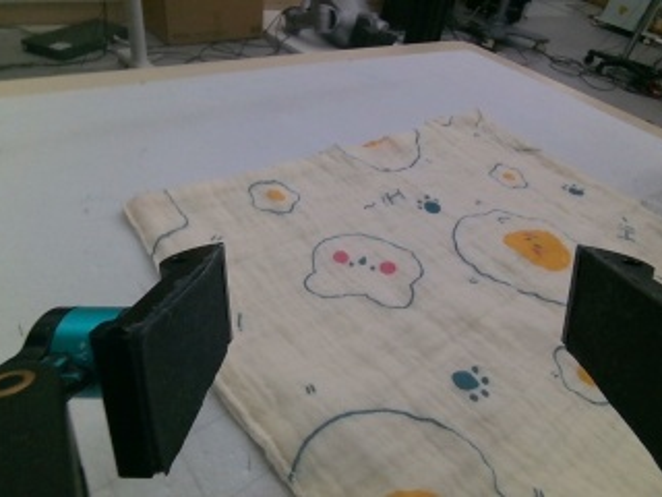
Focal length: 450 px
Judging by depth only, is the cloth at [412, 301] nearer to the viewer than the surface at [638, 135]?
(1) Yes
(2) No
1

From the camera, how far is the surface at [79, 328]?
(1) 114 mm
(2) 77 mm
2

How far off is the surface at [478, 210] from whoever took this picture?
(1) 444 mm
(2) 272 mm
2

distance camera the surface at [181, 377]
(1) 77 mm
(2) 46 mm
1

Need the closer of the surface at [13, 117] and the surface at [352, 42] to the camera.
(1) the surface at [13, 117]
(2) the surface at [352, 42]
1

